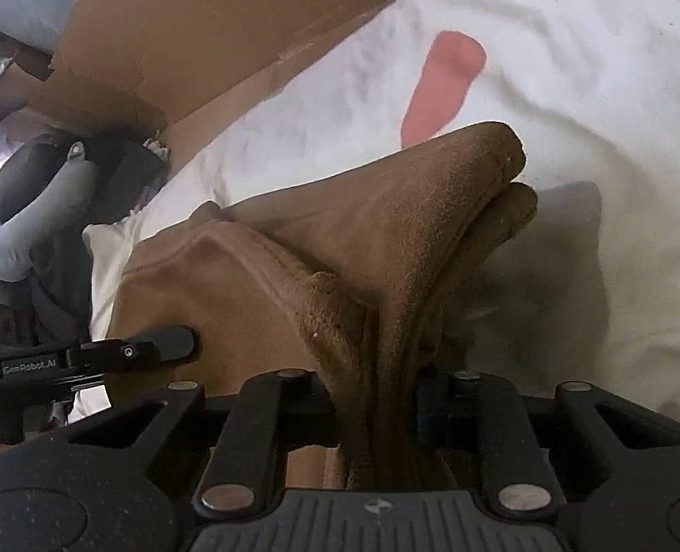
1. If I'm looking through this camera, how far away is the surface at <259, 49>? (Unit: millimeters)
467 millimeters
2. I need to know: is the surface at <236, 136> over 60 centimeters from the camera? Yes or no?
No
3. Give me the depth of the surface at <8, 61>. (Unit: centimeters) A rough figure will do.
56 centimeters
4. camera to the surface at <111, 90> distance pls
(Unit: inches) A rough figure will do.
24 inches
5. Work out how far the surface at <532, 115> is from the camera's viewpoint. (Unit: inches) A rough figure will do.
8 inches
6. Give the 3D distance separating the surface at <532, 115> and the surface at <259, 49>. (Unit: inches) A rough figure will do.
14 inches
